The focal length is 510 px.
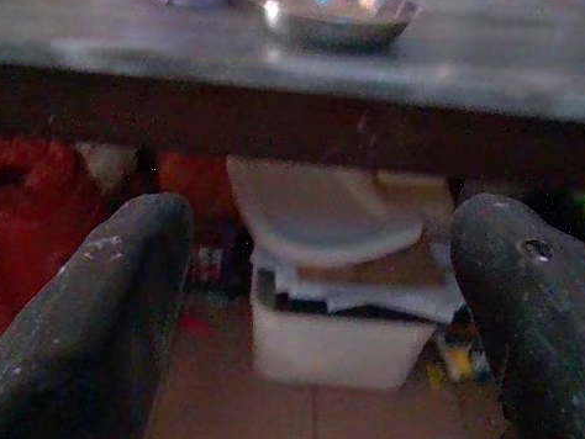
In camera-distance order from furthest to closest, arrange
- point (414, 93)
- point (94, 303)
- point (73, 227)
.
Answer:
point (73, 227) > point (414, 93) > point (94, 303)

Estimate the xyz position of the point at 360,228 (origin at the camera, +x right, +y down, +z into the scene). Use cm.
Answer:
(11.2, 1.5, 81.9)

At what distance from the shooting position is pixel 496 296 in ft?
0.26

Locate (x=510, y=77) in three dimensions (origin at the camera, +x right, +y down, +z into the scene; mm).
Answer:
(156, -102, 352)

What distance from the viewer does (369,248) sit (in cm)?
79.5

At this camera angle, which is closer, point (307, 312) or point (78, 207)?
point (78, 207)

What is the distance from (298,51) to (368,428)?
0.72m

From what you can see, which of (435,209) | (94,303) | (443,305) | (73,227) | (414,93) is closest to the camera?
(94,303)

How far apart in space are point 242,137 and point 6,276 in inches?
13.60

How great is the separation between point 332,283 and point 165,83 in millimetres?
509

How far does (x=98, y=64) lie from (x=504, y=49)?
0.31 m

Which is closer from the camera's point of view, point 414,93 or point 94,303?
point 94,303

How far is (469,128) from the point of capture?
34.7cm

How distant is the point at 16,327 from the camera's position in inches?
2.46

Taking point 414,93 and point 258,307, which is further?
point 258,307

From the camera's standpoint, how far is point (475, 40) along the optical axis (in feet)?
1.34

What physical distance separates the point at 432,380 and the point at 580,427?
965 mm

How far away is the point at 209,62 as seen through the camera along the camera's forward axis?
317 millimetres

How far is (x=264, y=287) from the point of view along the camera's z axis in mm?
816

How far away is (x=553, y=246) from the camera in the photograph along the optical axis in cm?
7.4

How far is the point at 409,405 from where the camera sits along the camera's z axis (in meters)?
0.91

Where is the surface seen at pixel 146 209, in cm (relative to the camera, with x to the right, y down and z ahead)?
(-2.5, -0.2, 8.5)

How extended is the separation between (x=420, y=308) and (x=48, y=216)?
536mm
